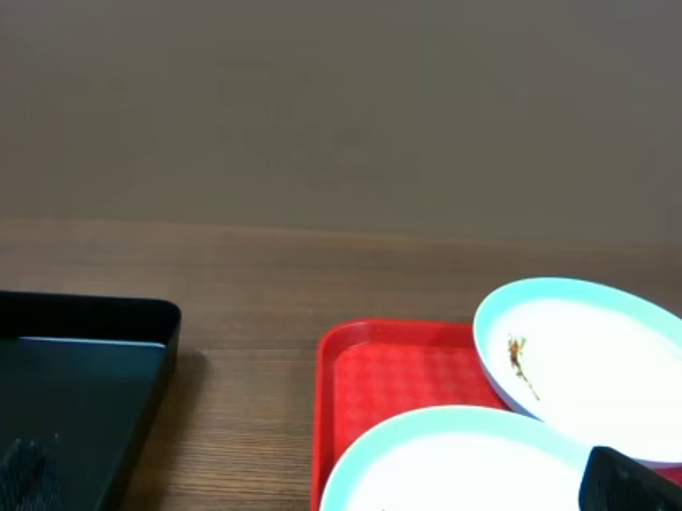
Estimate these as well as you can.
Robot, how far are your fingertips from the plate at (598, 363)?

~377 millimeters

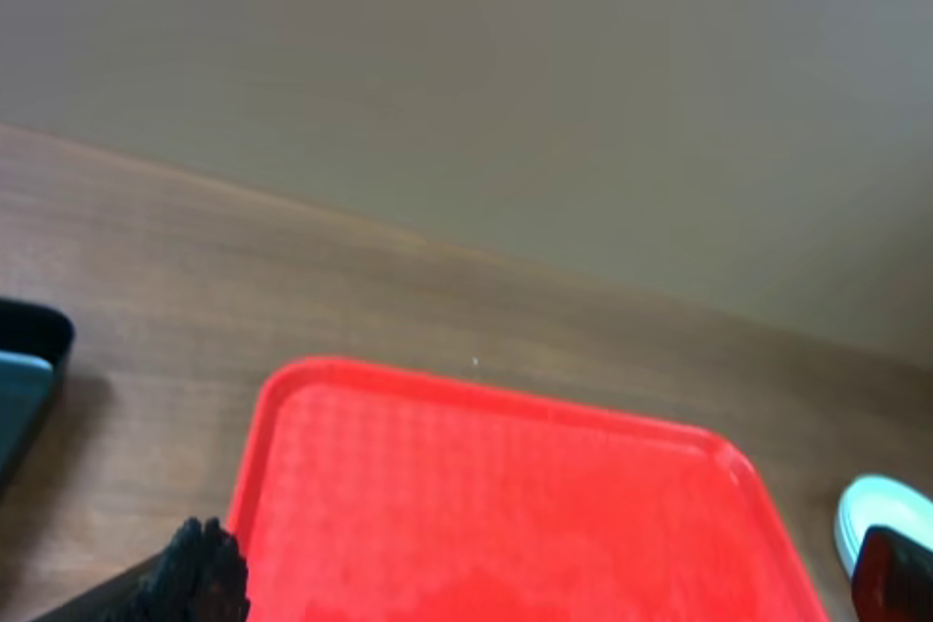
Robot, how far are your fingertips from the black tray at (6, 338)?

~387 millimeters

